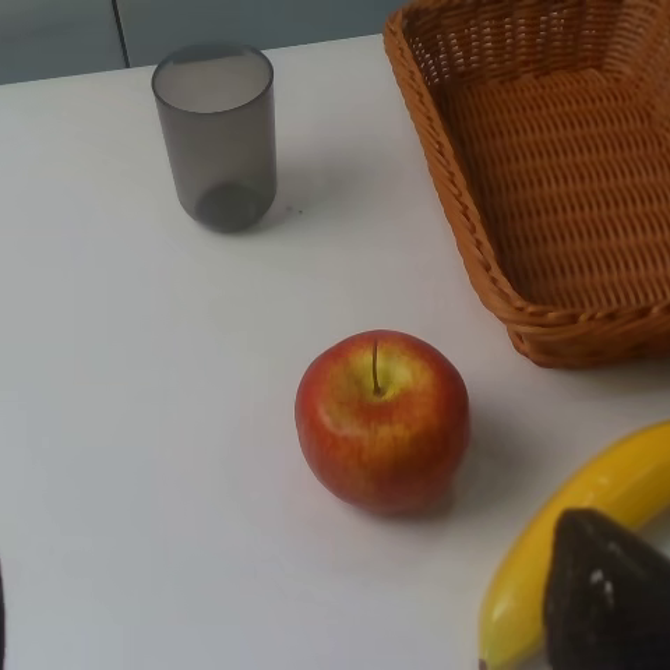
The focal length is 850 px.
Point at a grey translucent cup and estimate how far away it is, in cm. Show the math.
Pixel: (214, 91)
Endpoints: (211, 43), (217, 229)
Apparent size = √((217 − 211)² + (229 − 43)²) = 186 px
True size ≈ 11.2 cm
Depth = focal length × true size / apparent size = 850 × 11.2 / 186 = 51.2 cm
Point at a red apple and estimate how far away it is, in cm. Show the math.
Pixel: (381, 398)
Endpoints: (382, 331), (382, 512)
Apparent size = 512 − 331 = 181 px
True size ≈ 8.5 cm
Depth = focal length × true size / apparent size = 850 × 8.5 / 181 = 39.9 cm
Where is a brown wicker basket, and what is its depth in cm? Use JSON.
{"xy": [545, 103], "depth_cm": 60.3}
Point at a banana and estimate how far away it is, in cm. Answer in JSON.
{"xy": [633, 480], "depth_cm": 38.3}
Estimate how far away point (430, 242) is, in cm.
53.9
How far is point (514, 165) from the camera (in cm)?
56.5
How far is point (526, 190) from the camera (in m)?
0.549
